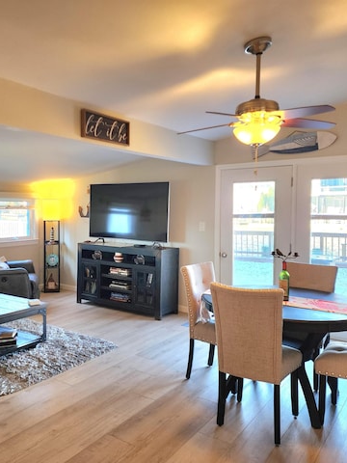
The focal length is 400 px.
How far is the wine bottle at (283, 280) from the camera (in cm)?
301.8
